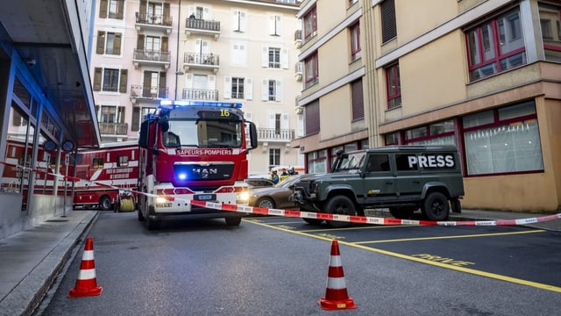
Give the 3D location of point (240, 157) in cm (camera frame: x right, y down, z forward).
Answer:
(-105, -1, 981)

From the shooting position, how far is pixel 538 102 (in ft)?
38.4

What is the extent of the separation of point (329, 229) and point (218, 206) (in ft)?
10.1

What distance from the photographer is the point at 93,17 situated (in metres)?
14.7

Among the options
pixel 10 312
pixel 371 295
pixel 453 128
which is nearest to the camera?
pixel 10 312

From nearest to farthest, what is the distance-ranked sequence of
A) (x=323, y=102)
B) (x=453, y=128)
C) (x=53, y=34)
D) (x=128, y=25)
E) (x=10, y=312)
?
(x=10, y=312) → (x=53, y=34) → (x=453, y=128) → (x=323, y=102) → (x=128, y=25)

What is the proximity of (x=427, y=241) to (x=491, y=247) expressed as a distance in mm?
1134

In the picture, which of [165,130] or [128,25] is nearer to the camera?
[165,130]

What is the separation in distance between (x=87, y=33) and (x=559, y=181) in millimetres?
14230

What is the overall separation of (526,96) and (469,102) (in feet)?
7.31

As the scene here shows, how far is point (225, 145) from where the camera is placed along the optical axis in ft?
31.8

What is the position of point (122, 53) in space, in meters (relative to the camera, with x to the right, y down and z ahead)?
(-14.06, -9.23, 33.09)

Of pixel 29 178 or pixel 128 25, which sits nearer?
pixel 29 178

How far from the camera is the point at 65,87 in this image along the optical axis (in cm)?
1034

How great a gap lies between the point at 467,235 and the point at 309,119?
18.7 m

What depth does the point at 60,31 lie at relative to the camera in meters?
6.42

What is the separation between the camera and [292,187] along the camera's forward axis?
1400 centimetres

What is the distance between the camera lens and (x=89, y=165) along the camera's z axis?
21500mm

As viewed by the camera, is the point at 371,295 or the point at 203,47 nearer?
the point at 371,295

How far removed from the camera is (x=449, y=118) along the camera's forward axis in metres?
15.0

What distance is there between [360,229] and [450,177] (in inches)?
145

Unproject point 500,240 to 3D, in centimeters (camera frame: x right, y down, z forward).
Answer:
(460, 171, 777)

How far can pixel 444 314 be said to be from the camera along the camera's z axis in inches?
134
